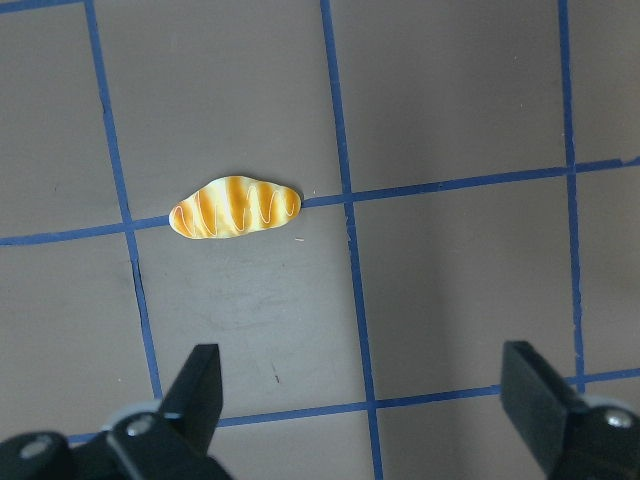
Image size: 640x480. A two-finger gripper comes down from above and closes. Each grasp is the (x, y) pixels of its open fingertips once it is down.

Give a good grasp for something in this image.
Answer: [[226, 166], [245, 242]]

